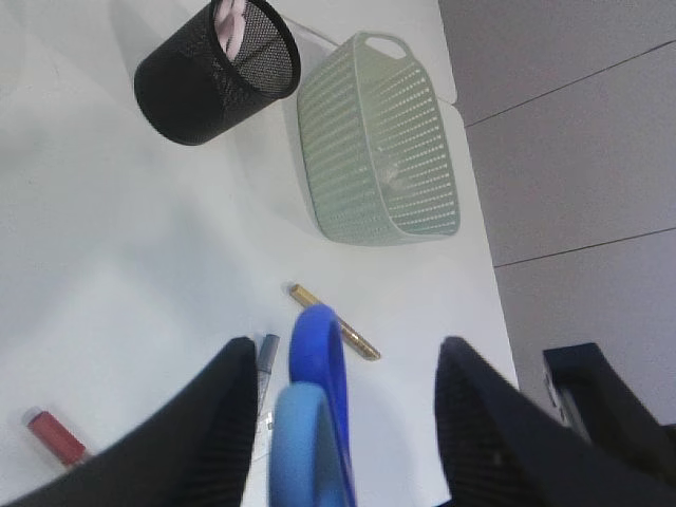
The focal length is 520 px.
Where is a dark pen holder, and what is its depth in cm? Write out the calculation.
Pixel: (195, 94)
Endpoints: (142, 108), (286, 27)
Apparent span = √((286 − 142)² + (108 − 27)²) = 165 px
True span ≈ 12.8 cm
Distance from the camera = focal length × true span / apparent span = 520 × 12.8 / 165 = 40.3 cm
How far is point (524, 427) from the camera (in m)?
0.081
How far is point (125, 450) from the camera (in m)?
0.075
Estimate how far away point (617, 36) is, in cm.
118.4
